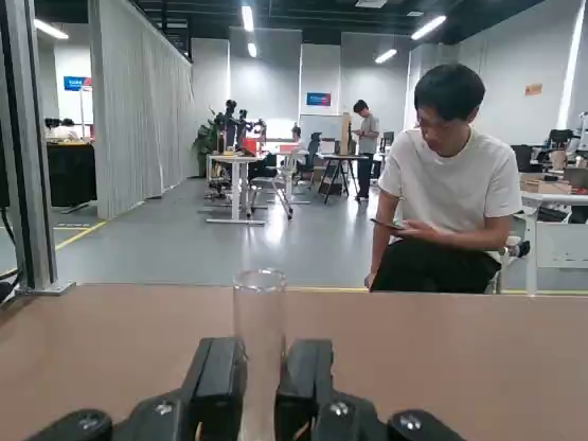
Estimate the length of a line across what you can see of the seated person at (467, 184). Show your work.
Physical span ≈ 45.5 cm
Edges: (382, 173), (519, 192)
Span in pixels = √((519 - 382)² + (192 - 173)²) = 138 px
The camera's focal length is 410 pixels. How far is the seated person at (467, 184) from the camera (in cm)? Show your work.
Distance = focal length · physical span / span in pixels = 410 · 45.5 / 138 = 135.2 cm
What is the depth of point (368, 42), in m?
6.340
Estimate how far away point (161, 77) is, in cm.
585.0
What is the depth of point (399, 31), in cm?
627.9
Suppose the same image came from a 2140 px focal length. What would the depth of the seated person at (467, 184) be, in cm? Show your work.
Distance = focal length · physical span / span in pixels = 2140 · 45.5 / 138 = 705.6 cm
